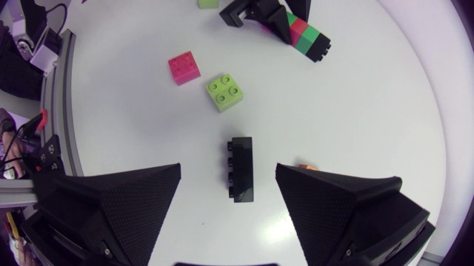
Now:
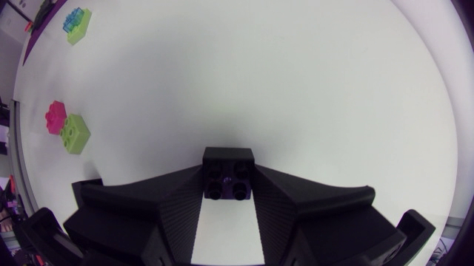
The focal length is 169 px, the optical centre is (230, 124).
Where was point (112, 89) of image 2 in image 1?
[272, 72]
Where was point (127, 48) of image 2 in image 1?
[283, 46]
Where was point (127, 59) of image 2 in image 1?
[285, 55]
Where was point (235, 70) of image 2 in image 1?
[351, 96]
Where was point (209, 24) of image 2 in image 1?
[338, 60]
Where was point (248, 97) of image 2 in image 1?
[355, 114]
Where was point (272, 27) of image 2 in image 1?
[366, 77]
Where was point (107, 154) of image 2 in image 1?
[261, 121]
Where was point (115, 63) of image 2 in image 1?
[273, 52]
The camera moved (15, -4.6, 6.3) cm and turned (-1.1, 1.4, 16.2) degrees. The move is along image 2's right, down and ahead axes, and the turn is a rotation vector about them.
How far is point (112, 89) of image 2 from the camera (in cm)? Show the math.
In image 1: (272, 72)
Lens distortion: too large to triangulate
Depth by eye ≈ 14.1 cm
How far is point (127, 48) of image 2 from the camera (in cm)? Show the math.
In image 1: (283, 46)
Lens distortion: too large to triangulate
Depth by eye ≈ 14.8 cm
